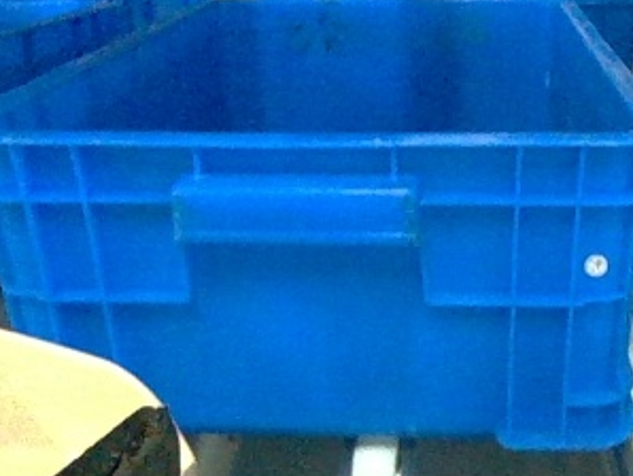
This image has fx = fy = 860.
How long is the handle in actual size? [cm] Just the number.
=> 10.2
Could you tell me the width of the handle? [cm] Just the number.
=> 2.8
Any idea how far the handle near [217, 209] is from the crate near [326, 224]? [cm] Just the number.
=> 4.6
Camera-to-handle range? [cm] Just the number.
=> 35.8
